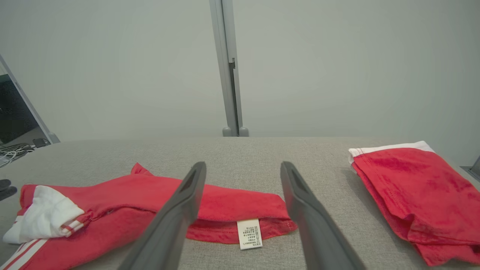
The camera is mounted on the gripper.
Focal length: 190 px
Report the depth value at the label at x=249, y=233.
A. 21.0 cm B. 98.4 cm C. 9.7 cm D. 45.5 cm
A
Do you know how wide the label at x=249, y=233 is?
2.6 cm
